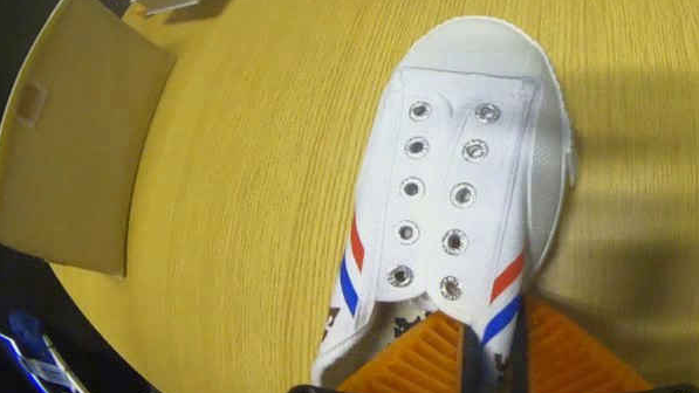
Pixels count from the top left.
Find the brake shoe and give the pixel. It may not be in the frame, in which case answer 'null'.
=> null
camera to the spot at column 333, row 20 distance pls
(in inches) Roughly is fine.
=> 11 inches
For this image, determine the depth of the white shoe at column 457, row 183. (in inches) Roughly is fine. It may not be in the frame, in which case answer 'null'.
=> 5 inches
